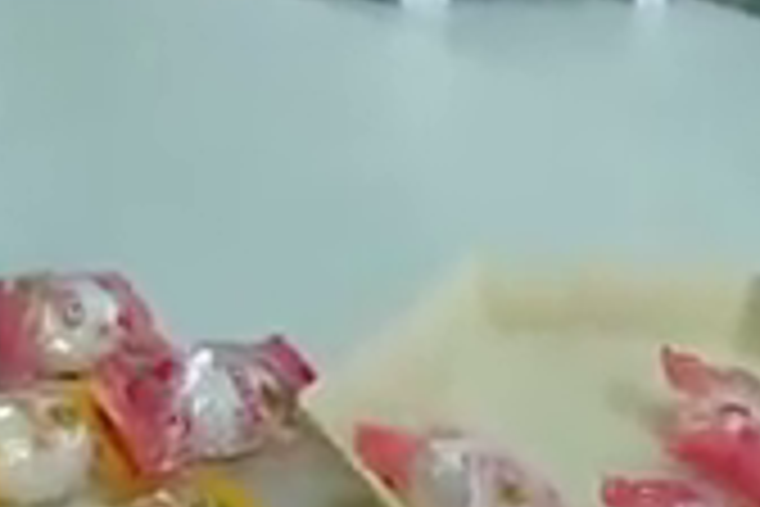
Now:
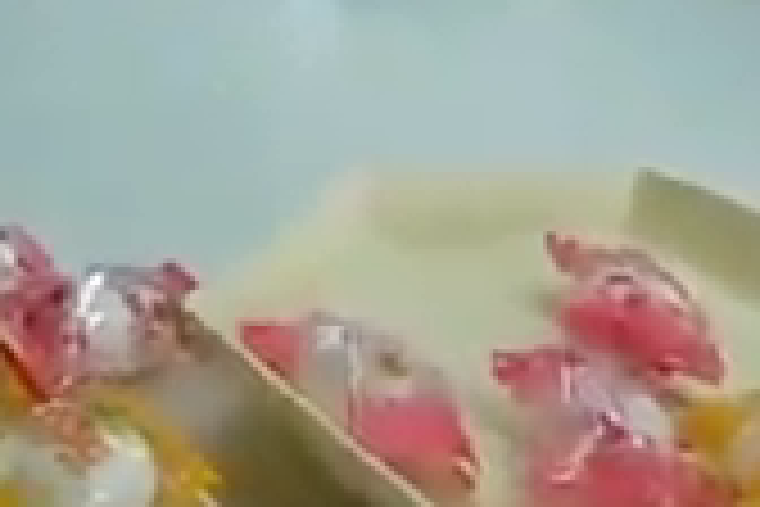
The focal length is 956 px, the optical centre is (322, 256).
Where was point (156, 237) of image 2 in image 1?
[261, 299]
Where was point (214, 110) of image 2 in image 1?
[321, 155]
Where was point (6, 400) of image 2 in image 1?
[104, 474]
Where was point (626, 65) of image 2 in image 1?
[732, 141]
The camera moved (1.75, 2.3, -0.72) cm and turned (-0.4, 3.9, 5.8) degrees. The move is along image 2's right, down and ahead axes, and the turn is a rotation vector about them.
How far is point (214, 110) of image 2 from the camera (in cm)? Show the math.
In image 1: (321, 155)
Lens distortion: small
With the camera's turn undone = (321, 155) rotated by (0.4, -3.9, -5.8) degrees = (245, 152)
Shift in y = 152 - 110 = 42 px
Pixels from centre = 152 - 256 = -104 px
Depth = (focal length · move down - pixels from centre · move ahead) / shift = (956 · 2.3 - (-104) · (-0.72)) / 42 = (2198.8 - 74.88) / 42 = 2123.92 / 42 = 50.6 cm
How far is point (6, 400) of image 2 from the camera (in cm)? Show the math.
In image 1: (104, 474)
Lens distortion: too large to triangulate
Estimated depth ≈ 24.8 cm
